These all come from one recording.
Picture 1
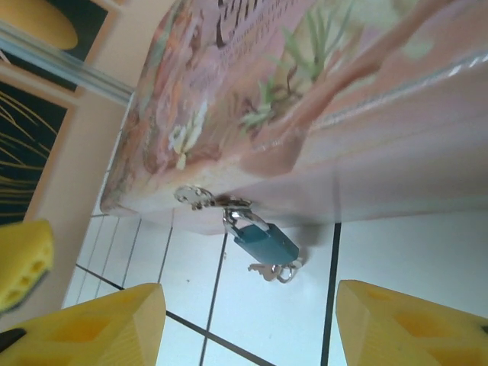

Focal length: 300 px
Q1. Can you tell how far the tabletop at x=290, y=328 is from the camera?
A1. 16.1 centimeters

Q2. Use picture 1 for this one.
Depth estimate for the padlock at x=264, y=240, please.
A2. 14.6 centimeters

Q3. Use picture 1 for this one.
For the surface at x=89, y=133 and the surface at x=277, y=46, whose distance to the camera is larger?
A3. the surface at x=89, y=133

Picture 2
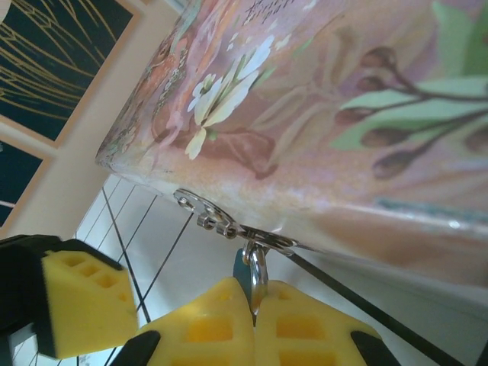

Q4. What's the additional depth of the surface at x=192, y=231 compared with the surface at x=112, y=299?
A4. 9.0 centimeters

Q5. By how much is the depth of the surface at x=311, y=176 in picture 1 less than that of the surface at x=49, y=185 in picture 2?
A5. 51.1 centimeters

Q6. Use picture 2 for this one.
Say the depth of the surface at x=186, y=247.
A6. 23.1 centimeters

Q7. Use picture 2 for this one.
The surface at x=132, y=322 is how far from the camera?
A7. 14.4 centimeters

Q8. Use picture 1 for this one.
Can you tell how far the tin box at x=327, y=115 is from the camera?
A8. 7.0 centimeters

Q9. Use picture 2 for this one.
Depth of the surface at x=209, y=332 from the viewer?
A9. 7.3 centimeters

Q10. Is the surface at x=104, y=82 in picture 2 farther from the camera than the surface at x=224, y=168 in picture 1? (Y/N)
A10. Y

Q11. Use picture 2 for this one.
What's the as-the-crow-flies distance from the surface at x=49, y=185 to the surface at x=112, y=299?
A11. 57.4 centimeters

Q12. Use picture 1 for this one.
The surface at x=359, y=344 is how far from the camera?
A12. 7.6 centimeters

